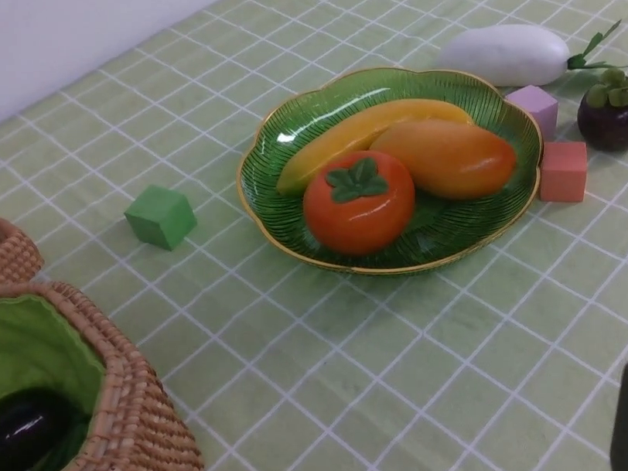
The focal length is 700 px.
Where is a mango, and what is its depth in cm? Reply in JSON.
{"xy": [459, 158], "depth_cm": 52.5}
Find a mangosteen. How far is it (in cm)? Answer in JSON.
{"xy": [617, 110], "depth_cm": 56.4}
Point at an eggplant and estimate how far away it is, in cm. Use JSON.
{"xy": [15, 431], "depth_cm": 38.1}
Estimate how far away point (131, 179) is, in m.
0.62
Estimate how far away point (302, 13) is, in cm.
80.7
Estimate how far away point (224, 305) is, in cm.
51.4
